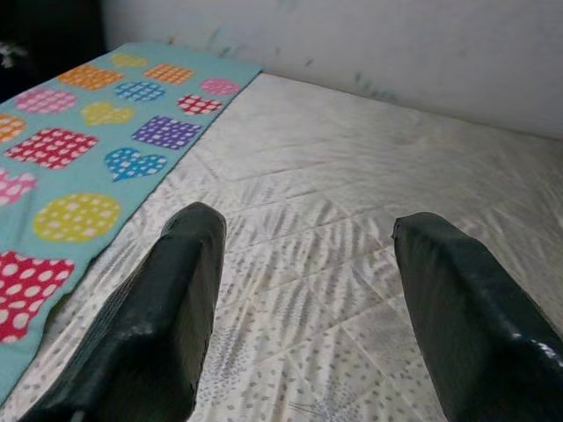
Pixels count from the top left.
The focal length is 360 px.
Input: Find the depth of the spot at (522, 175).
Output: 102.2 centimeters.
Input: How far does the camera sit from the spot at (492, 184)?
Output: 95.4 centimeters.
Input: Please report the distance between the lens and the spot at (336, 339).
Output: 52.0 centimeters.
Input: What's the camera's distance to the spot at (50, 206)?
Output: 63.8 centimeters.
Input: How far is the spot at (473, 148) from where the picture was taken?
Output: 111.3 centimeters.
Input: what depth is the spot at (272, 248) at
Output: 64.2 centimeters.
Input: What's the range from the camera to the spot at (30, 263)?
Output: 54.1 centimeters.
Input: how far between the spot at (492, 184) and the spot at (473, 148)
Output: 20.4 centimeters.
